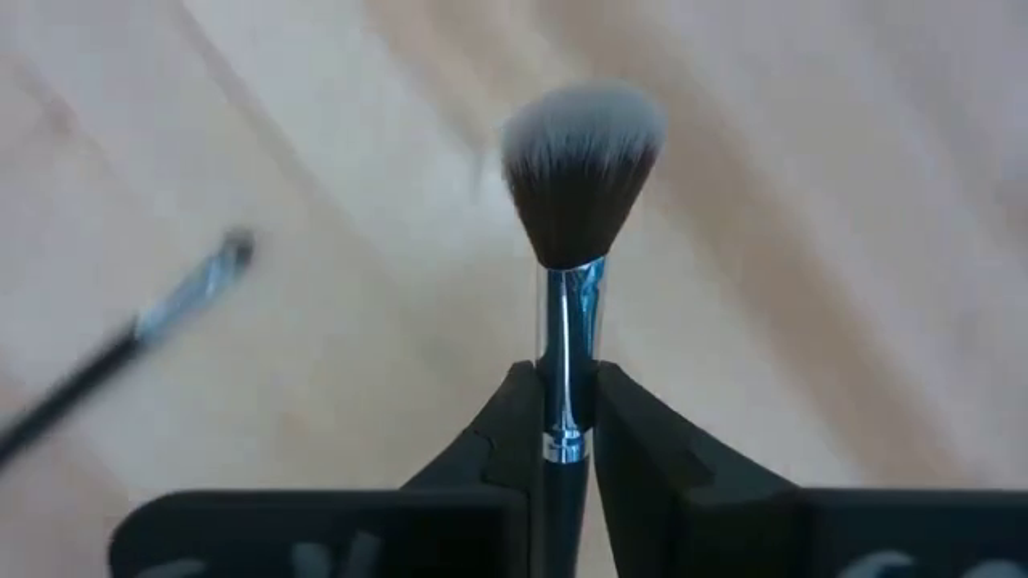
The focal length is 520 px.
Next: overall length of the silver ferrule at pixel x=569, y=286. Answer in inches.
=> 1.4 in or so.
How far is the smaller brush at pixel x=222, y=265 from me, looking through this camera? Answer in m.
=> I'd say 0.155 m.
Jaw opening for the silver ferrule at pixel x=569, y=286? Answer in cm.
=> Just about 1.1 cm.
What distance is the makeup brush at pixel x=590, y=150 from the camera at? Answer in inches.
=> Roughly 3.6 in.
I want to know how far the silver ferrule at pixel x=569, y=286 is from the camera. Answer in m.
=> Maybe 0.097 m.
